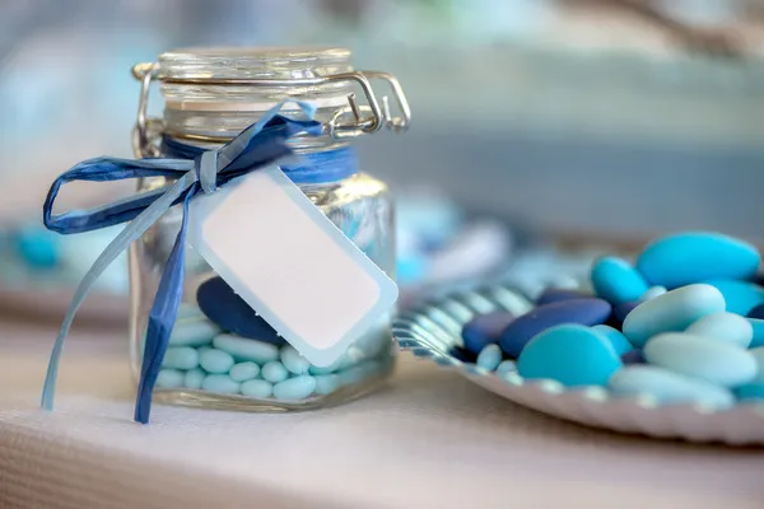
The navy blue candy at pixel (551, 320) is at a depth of 34.9 centimeters.
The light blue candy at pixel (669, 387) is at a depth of 31.2 centimeters.
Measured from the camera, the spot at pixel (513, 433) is 33.6 centimeters away.
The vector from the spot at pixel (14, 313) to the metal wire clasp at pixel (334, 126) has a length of 14.2 centimeters.
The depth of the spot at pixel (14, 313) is 44.4 centimeters.
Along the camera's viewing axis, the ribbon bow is 34.4 centimeters out.
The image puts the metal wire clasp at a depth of 35.1 centimeters.
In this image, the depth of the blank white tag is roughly 34.3 centimeters.
